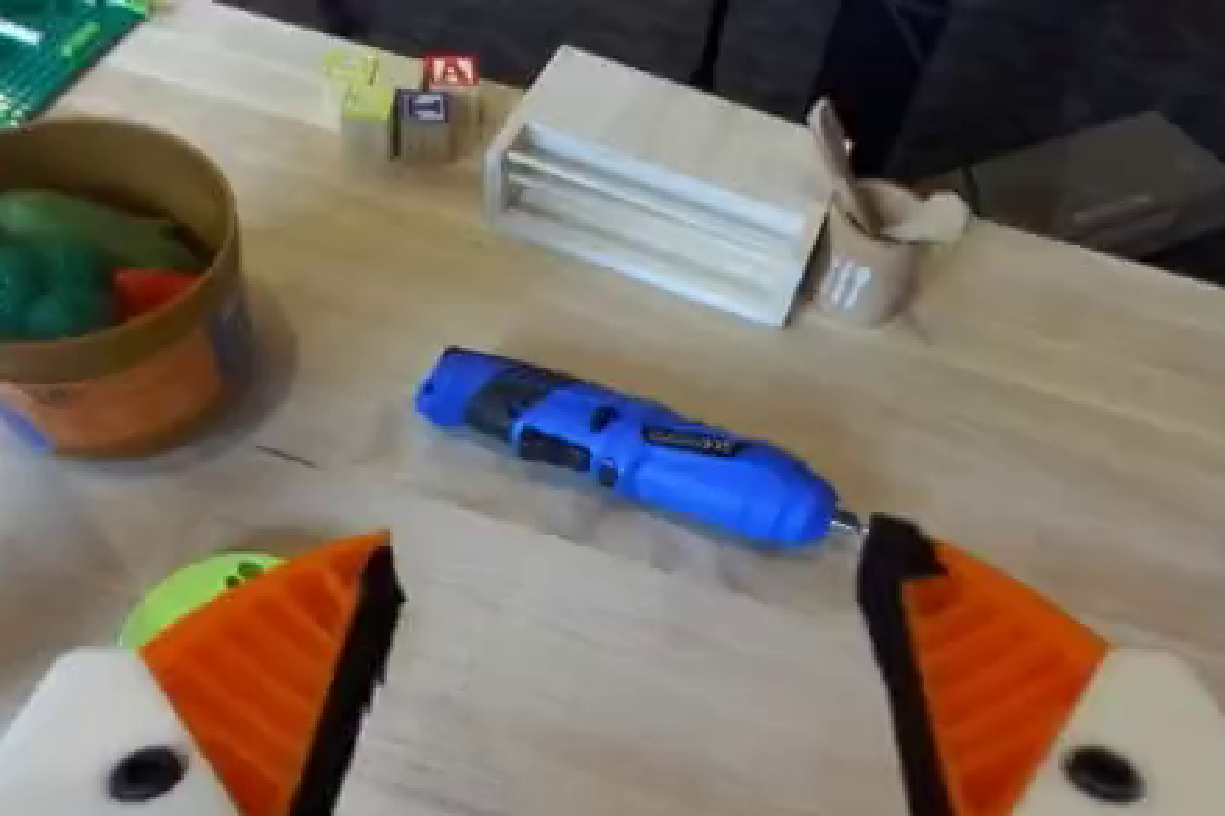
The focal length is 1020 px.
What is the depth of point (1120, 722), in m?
0.12
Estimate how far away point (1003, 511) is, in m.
0.53
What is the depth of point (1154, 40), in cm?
205.8
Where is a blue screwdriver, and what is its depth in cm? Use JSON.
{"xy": [633, 449], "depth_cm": 47.2}
